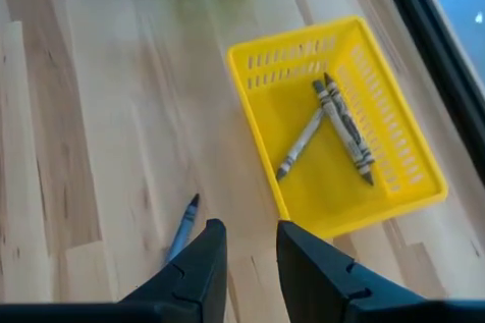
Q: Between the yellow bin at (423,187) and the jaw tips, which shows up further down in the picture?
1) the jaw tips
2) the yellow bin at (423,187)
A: 1) the jaw tips
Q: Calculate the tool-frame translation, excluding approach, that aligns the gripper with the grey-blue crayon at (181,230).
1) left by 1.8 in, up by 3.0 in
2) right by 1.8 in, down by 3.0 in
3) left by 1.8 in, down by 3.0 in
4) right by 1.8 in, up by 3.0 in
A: 3) left by 1.8 in, down by 3.0 in
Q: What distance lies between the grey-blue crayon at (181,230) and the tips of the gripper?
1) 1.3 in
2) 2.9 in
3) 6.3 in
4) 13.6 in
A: 3) 6.3 in
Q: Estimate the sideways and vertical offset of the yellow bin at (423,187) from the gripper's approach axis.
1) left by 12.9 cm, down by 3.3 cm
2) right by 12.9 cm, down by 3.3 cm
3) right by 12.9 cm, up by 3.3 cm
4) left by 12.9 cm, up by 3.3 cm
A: 2) right by 12.9 cm, down by 3.3 cm
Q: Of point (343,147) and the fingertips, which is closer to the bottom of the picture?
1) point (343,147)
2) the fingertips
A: 2) the fingertips
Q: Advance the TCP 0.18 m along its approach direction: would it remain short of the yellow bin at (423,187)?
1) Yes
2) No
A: 2) No
